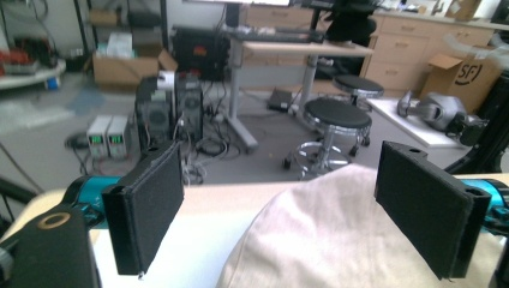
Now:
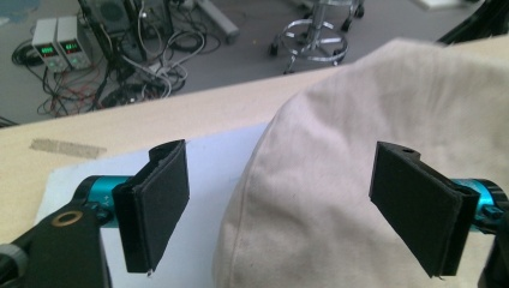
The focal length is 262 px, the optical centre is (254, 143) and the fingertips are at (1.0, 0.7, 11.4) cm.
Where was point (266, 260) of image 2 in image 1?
out of view
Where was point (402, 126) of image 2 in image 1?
[354, 219]
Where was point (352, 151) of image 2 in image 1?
[318, 231]
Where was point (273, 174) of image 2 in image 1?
[262, 235]
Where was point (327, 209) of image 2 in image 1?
[294, 261]
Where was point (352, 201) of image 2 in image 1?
[313, 261]
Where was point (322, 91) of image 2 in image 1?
[302, 190]
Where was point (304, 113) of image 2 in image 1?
[288, 202]
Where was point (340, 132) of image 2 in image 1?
[311, 217]
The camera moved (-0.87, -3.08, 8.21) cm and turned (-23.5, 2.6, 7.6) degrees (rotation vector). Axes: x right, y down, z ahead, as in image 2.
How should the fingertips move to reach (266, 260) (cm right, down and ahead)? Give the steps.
Same point in image 1: out of view, so can't triangulate
Depth by eye ≈ 11.5 cm
Right of the camera = (x - centre x) · depth / focal length = (266 - 254) · 11.5 / 262 = 0.5 cm
Down from the camera = (y - centre y) · depth / focal length = (260 - 143) · 11.5 / 262 = 5.1 cm
From the fingertips = (right, down, depth) - fingertips = (0.5, 5.1, 11.5) - (1.0, 0.7, 11.4) = (-0.5, 4.4, 0.1) cm
Between the fingers? no
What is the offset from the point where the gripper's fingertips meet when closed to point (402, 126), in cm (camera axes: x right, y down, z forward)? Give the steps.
Same point in image 1: (354, 219)
Lens distortion: small
Without the rotation = (354, 219) rotated by (23.5, -2.6, -7.6) degrees = (340, 97)
Disparity in x = 340 - 402 = -62 px
Pixels from centre = 340 - 254 = 86 px
Depth = (focal length · move right - pixels from centre · move ahead) / disparity = (262 · (-0.87) - 86 · 8.21) / (-62) = (-227.94 - 706.06) / (-62) = -934 / (-62) = 15.1 cm
Right of the camera = (x - centre x) · depth / focal length = (402 - 254) · 15.1 / 262 = 8.5 cm
Down from the camera = (y - centre y) · depth / focal length = (126 - 143) · 15.1 / 262 = -1.0 cm
From the fingertips = (right, down, depth) - fingertips = (8.5, -1.0, 15.1) - (1.0, 0.7, 11.4) = (7.5, -1.7, 3.7) cm
Between the fingers? no
